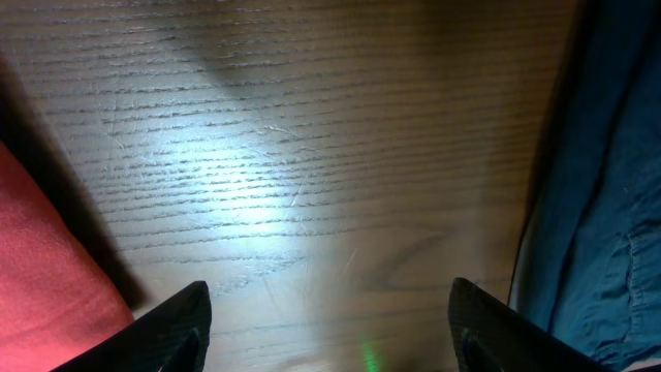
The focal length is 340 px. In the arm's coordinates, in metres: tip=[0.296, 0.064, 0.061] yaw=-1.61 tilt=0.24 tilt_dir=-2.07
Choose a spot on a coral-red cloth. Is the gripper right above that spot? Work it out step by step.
Coral-red cloth: pixel (65, 311)
Spot straight below the gripper: (293, 179)
Gap right in the image ≈ -0.108 m
Gap up in the image ≈ -0.048 m
Image right, in the arm's axes = (cos(yaw), sin(yaw)) = (cos(-1.61), sin(-1.61)) = (-0.039, -0.999)
Image up, in the arm's axes = (-sin(yaw), cos(yaw)) = (0.999, -0.039)
Move = gap right × image right + gap up × image up = -0.108 × (-0.039, -0.999) + (-0.048) × (0.999, -0.039) = (-0.044, 0.110) m
Target = tip + move = (0.296, 0.064) + (-0.044, 0.110) = (0.252, 0.174) m
Distance to move = √((-0.044)² + 0.110²) = 0.118 m
Lined up (within 0.02 m)? 0.118 ≥ 0.02, so no
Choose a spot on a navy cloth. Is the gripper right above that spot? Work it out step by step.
Navy cloth: pixel (591, 284)
Spot straight below the gripper: (293, 179)
Gap right in the image ≈ 0.177 m
Gap up in the image ≈ -0.080 m
Image right, in the arm's axes = (cos(yaw), sin(yaw)) = (cos(-1.61), sin(-1.61)) = (-0.039, -0.999)
Image up, in the arm's axes = (-sin(yaw), cos(yaw)) = (0.999, -0.039)
Move = gap right × image right + gap up × image up = 0.177 × (-0.039, -0.999) + (-0.080) × (0.999, -0.039) = (-0.087, -0.174) m
Target = tip + move = (0.296, 0.064) + (-0.087, -0.174) = (0.209, -0.110) m
Distance to move = √((-0.087)² + (-0.174)²) = 0.195 m
Lined up (within 0.02 m)? 0.195 ≥ 0.02, so no
